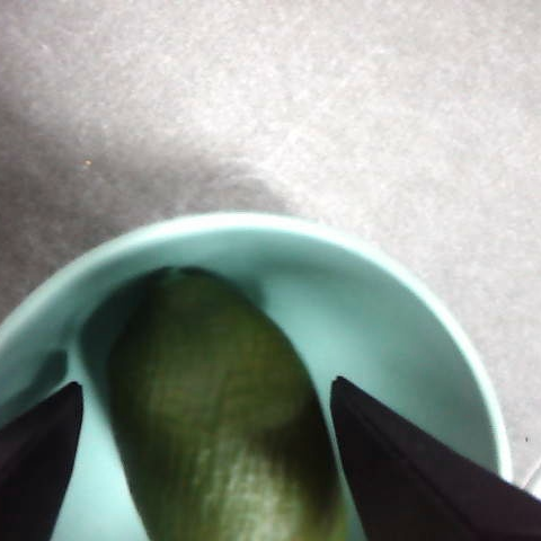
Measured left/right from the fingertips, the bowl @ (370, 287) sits 4 centimeters to the right.
